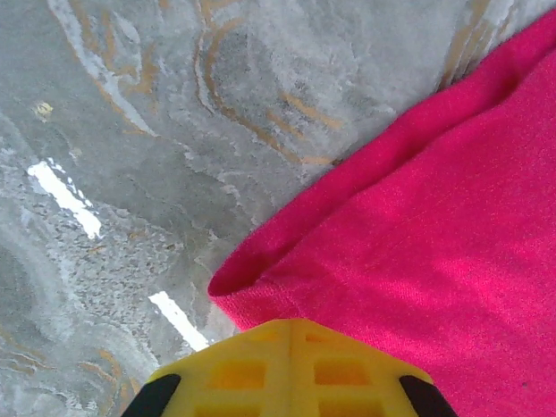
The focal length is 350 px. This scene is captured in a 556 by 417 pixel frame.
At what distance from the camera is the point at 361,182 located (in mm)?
97

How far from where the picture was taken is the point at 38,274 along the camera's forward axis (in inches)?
3.64

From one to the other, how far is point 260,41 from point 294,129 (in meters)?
0.02

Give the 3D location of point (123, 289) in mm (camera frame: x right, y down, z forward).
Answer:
(-43, 23, 98)

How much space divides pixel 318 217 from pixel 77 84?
68 millimetres

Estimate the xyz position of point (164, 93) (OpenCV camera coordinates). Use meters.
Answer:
(-0.027, -0.027, 0.083)

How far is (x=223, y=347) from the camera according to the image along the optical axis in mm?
74

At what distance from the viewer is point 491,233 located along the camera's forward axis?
0.11m

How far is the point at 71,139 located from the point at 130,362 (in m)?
0.07

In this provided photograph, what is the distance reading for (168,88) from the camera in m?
0.08

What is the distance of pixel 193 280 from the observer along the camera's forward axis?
0.331ft

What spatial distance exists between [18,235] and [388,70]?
0.10m

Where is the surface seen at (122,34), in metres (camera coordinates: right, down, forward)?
(-0.035, -0.039, 0.078)

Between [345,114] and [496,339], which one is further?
[496,339]

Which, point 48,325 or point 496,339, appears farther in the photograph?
point 496,339

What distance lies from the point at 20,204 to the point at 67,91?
31 millimetres

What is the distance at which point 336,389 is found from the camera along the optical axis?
5.8cm

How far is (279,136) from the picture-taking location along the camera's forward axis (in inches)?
3.61

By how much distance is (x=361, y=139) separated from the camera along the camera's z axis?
0.315 ft

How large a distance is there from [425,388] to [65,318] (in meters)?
0.09
